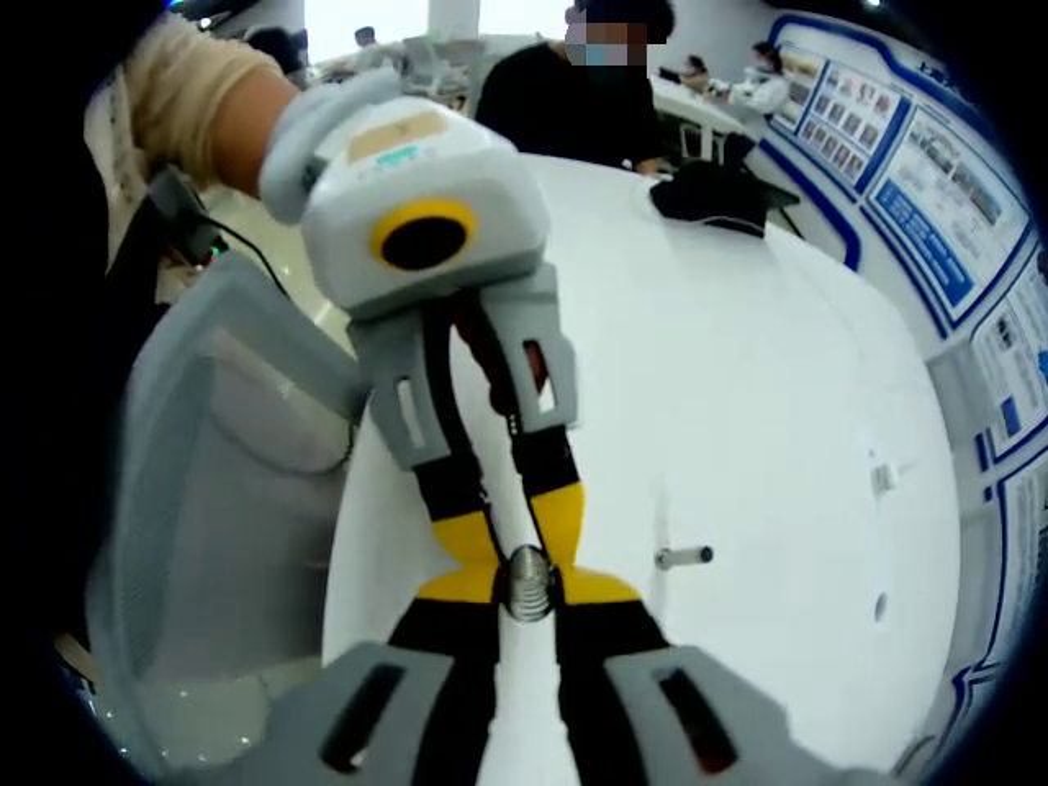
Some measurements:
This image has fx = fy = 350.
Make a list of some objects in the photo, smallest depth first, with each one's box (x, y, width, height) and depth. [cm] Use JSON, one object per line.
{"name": "small metal cylinder", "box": [506, 545, 46, 77], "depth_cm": 10.4}
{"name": "small metal cylinder", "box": [655, 545, 59, 26], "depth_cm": 21.3}

